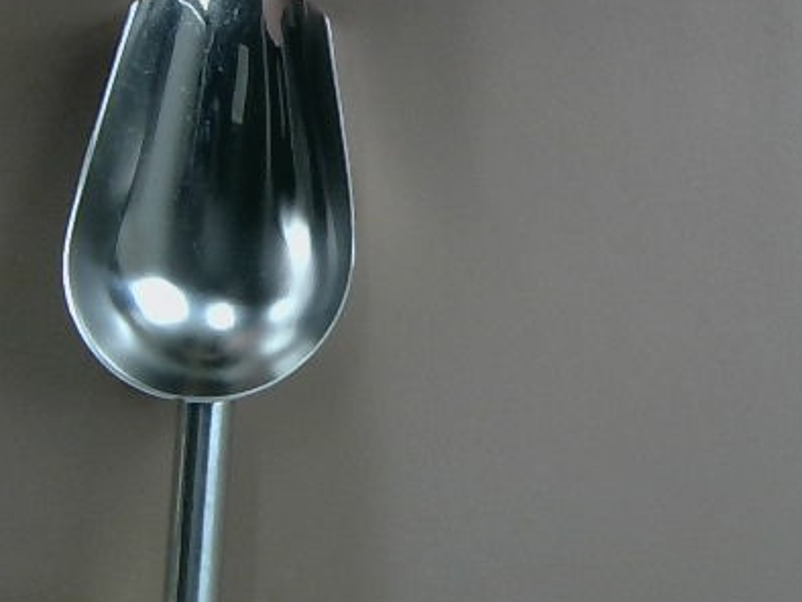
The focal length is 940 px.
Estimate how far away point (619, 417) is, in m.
0.369
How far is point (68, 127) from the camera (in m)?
0.353
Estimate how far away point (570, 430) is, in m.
0.369
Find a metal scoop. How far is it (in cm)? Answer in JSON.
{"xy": [208, 234], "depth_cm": 33.7}
